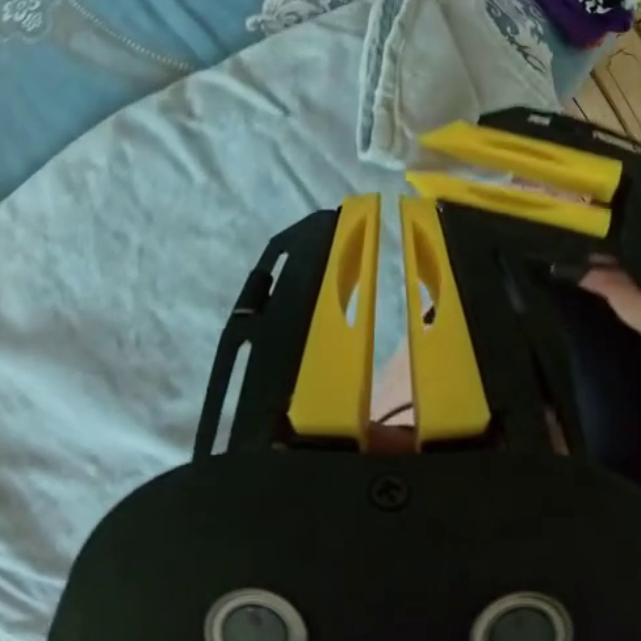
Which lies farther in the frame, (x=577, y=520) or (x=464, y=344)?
(x=464, y=344)

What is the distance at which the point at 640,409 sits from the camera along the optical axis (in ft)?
0.989

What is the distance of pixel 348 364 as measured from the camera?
77 mm

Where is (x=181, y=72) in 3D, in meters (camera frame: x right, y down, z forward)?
(-0.120, -0.185, 0.242)

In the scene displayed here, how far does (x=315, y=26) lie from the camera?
0.768 ft

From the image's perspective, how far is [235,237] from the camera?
0.245m

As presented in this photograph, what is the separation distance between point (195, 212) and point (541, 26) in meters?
0.513

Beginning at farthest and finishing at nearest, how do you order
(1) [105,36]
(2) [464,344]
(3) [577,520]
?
(1) [105,36] > (2) [464,344] > (3) [577,520]

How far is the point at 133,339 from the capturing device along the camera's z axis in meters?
0.233

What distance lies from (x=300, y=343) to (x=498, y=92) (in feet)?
1.262

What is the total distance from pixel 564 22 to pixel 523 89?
0.592ft

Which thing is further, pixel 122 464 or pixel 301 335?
pixel 122 464

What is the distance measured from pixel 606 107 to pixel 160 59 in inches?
64.71

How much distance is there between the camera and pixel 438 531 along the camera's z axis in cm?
5.1

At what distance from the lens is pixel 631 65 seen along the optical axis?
0.801m

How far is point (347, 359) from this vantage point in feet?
0.257

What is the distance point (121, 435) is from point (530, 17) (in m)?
0.641

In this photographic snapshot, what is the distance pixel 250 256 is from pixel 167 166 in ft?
0.275

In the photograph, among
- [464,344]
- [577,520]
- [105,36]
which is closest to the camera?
[577,520]

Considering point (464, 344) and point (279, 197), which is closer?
point (464, 344)

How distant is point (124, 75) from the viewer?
0.229 meters

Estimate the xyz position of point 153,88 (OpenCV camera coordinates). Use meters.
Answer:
(-0.140, -0.167, 0.237)

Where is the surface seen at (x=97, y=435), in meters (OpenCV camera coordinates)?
(-0.151, 0.085, 0.232)
